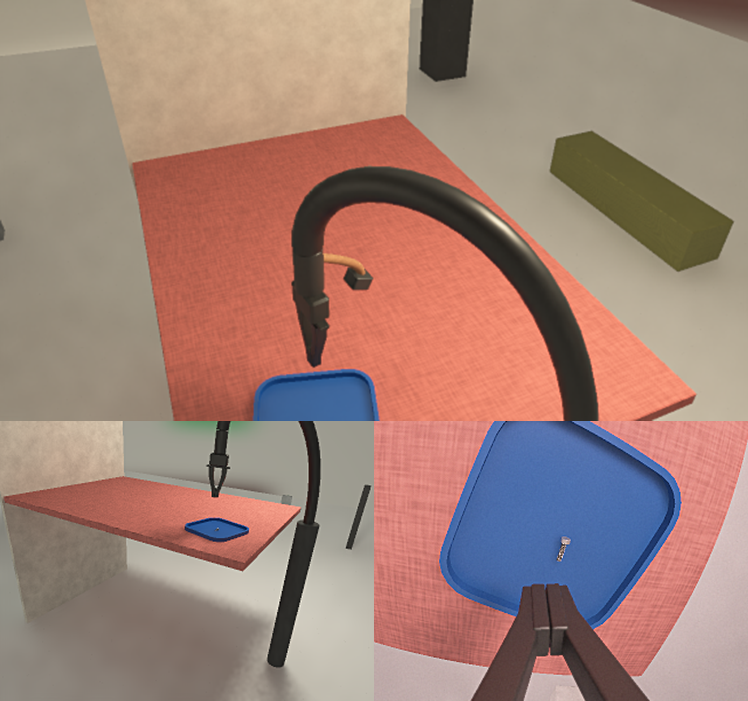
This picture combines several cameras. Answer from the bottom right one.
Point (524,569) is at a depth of 0.267 m.
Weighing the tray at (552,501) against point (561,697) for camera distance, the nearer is the tray at (552,501).
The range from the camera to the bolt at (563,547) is 0.252 m.
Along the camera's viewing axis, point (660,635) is 0.349 m out.
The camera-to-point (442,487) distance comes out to 0.218 m.
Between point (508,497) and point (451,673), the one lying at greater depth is point (451,673).
